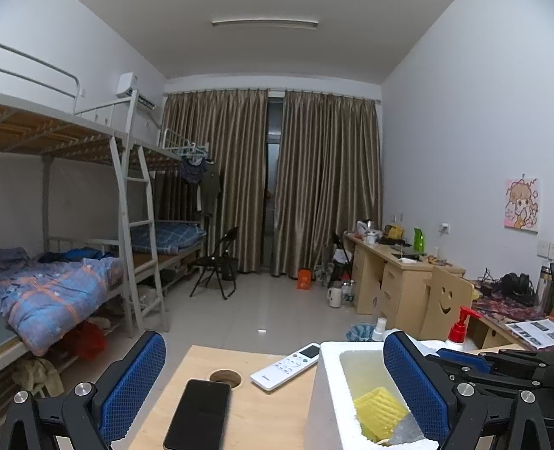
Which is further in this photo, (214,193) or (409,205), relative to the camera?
(214,193)

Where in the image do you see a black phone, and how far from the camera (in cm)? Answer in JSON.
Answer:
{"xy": [198, 419], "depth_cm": 27.9}

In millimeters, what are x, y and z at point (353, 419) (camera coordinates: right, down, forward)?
(58, 142, 148)

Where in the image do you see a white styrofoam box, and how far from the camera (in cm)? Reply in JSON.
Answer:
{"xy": [339, 440], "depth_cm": 13.0}

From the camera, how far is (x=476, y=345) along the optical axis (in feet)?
2.53

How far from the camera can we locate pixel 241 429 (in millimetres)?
281

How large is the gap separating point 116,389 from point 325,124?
12.532 feet

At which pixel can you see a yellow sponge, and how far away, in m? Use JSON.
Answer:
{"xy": [378, 412], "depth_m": 0.200}

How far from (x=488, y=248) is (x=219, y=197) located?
319.6 centimetres

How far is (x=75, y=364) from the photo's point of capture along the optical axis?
1091 mm

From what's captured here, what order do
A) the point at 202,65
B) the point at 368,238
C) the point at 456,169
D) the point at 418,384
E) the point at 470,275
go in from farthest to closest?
the point at 202,65
the point at 368,238
the point at 456,169
the point at 470,275
the point at 418,384

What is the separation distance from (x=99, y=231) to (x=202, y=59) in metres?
2.68

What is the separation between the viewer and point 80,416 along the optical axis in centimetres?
4.4

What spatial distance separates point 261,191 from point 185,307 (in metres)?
1.91

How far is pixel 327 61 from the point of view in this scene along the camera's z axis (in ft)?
10.06

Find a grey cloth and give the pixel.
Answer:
(407, 429)

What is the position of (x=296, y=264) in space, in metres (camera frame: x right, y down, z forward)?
(0.263, 0.527, 3.517)

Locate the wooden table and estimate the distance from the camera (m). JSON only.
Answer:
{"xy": [254, 440], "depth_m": 0.260}

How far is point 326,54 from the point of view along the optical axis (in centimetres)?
287.3

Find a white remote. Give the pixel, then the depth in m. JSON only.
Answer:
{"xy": [287, 367], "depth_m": 0.426}

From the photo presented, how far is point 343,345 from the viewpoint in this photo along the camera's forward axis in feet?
0.88

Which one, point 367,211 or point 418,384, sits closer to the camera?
point 418,384

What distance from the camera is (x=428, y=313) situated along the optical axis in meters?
1.09
